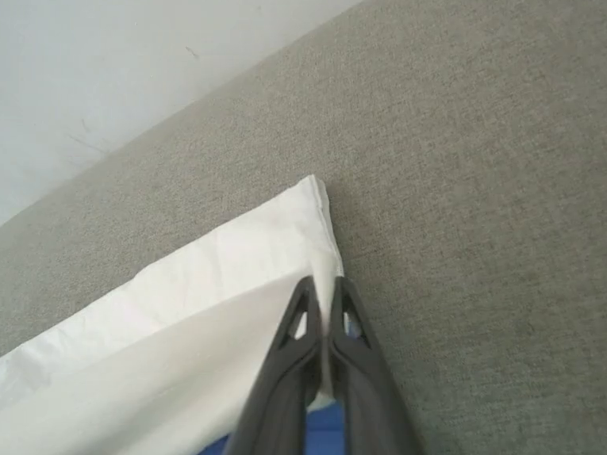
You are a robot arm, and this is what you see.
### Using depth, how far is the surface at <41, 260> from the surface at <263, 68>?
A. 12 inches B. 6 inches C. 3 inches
A

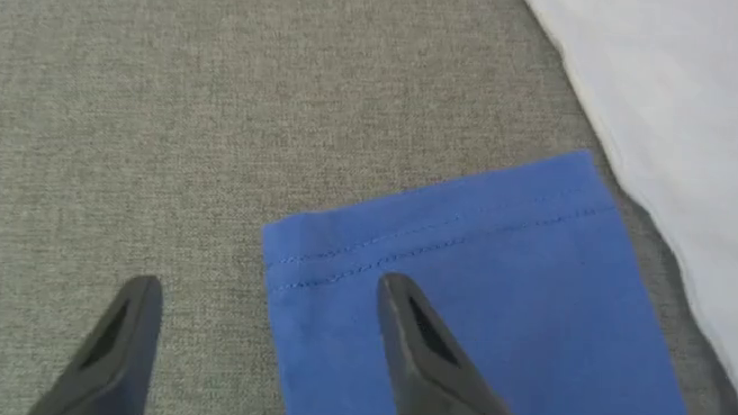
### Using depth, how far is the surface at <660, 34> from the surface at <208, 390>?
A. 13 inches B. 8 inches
B

